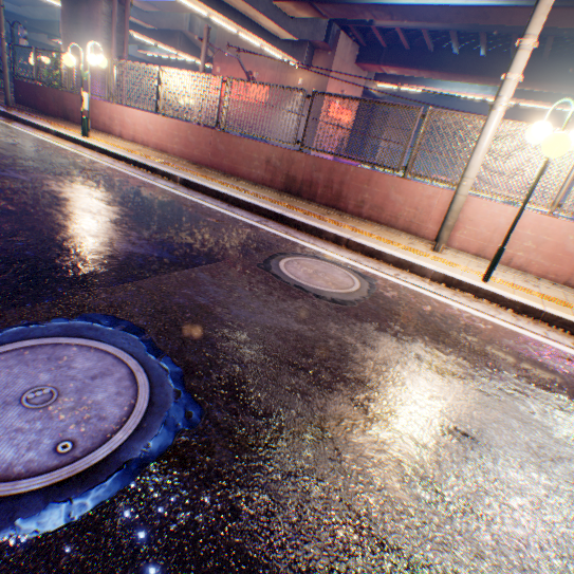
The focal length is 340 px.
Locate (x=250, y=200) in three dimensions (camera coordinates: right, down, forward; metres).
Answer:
(-0.74, -1.70, 6.62)

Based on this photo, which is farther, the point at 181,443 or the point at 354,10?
the point at 354,10

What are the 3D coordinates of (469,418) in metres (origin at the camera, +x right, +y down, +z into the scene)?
(1.25, 0.90, 2.38)

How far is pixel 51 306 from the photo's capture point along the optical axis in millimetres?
2364

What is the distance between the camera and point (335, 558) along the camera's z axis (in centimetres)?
135

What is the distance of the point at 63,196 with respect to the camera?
188 inches

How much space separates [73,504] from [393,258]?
4858mm

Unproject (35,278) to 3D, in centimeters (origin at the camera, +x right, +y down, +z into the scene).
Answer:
(-203, -7, 264)

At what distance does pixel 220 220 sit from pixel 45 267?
3.05 m

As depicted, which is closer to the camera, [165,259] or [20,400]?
[20,400]

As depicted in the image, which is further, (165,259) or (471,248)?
(471,248)

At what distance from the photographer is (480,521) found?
167cm

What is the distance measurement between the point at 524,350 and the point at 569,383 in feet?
1.64

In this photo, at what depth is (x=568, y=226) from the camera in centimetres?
565

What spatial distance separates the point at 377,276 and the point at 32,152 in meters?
7.62

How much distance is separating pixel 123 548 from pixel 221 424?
2.24 feet

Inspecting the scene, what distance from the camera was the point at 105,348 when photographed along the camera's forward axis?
2.10 m

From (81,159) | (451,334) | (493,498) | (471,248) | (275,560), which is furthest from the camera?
(81,159)

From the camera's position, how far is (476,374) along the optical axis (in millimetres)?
2946

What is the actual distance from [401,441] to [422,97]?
52280 mm

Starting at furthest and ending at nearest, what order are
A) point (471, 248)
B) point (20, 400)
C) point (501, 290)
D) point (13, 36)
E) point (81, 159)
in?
point (13, 36) → point (81, 159) → point (471, 248) → point (501, 290) → point (20, 400)

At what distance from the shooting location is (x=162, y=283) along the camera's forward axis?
307 centimetres

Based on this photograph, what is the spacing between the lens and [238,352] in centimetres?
241
